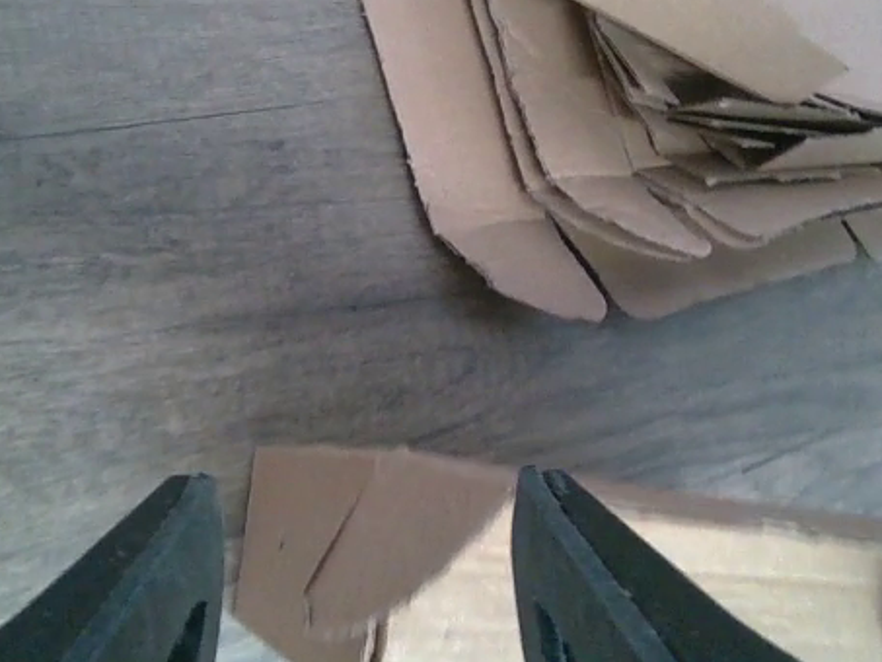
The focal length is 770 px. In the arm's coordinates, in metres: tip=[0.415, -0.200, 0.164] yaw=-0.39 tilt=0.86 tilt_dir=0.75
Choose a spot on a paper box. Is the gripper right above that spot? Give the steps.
Paper box: at (376, 573)
Where the gripper would land: (148, 508)
Error right in the picture ≈ 0.023 m
Error up in the picture ≈ -0.010 m
Picture right, in the arm's axes = (cos(yaw), sin(yaw)) = (cos(-0.39), sin(-0.39)) = (0.925, -0.380)
Picture up, in the arm's axes = (-sin(yaw), cos(yaw)) = (0.380, 0.925)
Move = error right * picture right + error up * picture up = 0.023 * (0.925, -0.380) + (-0.010) * (0.380, 0.925) = (0.017, -0.018) m
Target = tip + move = (0.415, -0.200) + (0.017, -0.018) = (0.432, -0.218) m
Distance to move = sqrt(0.017^2 + (-0.018)^2) = 0.025 m
Lined up (within 0.02 m)? 0.025 >= 0.02, so no
